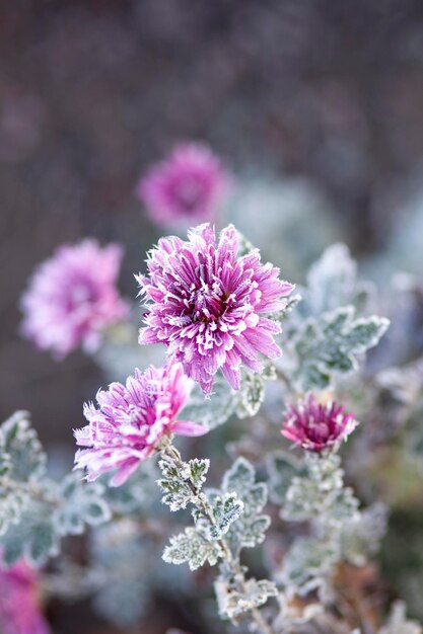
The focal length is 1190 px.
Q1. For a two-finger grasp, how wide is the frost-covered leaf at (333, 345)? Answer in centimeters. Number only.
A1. 2.3

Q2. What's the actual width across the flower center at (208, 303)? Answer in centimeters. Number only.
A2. 1.1

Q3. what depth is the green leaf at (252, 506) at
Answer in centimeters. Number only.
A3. 39.9

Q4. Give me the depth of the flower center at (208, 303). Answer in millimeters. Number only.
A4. 355

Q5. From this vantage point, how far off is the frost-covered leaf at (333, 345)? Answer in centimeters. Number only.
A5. 42.0

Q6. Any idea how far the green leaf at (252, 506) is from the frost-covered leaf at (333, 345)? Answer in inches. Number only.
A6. 2.6

